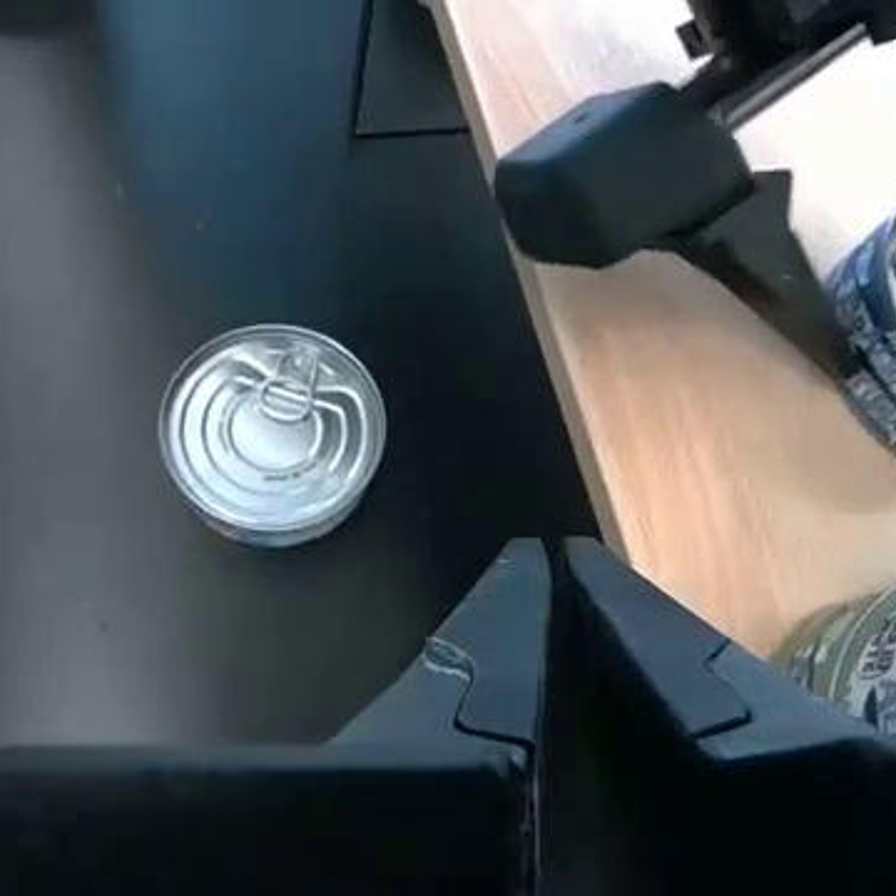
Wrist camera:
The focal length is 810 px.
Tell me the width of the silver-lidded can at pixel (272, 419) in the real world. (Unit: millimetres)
Around 86 mm
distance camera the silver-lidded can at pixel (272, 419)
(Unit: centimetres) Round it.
Around 32 cm
